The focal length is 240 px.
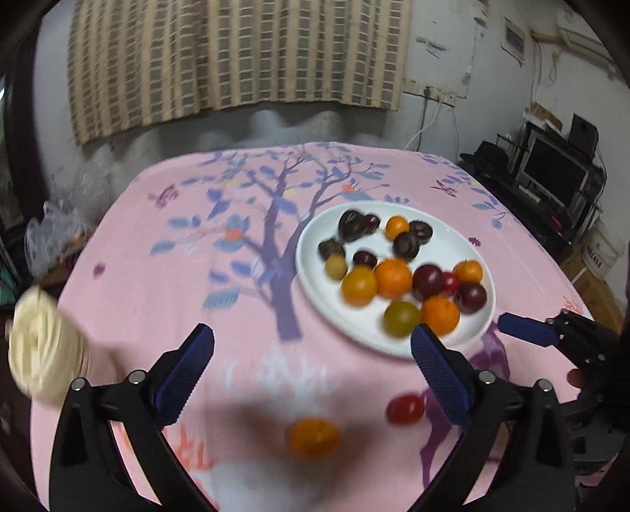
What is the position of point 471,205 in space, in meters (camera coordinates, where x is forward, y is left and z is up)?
(0.451, -0.360, 0.121)

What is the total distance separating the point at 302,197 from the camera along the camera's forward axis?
402 millimetres

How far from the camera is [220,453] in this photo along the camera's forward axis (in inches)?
5.44

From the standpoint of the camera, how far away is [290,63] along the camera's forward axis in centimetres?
65.4

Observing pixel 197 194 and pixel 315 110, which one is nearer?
pixel 197 194

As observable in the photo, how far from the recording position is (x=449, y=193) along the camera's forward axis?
48.4 centimetres

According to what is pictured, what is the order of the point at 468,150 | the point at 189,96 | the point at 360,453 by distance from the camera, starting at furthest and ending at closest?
the point at 468,150 > the point at 189,96 > the point at 360,453

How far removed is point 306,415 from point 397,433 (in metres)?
0.082

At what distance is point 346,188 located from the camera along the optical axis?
0.432 meters

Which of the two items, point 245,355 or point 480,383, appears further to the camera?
point 245,355

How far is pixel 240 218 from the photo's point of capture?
1.159 ft

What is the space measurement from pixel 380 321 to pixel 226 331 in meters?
0.156

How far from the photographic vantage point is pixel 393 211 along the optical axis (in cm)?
36.0

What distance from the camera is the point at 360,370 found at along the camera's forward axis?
0.204 metres

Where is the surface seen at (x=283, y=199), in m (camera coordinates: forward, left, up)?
(0.396, 0.047, 0.101)

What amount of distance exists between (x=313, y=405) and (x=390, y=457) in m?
0.084

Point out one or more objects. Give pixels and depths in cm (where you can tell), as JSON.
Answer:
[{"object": "pink tree-printed tablecloth", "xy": [158, 299], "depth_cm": 23.7}, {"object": "small round red fruit", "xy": [406, 409], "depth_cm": 15.8}, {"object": "beige checked curtain", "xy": [236, 55]}, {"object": "loose round orange fruit", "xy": [314, 437], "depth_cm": 13.5}, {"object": "round white plate", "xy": [315, 272], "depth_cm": 27.3}]

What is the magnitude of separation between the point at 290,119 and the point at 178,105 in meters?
0.469
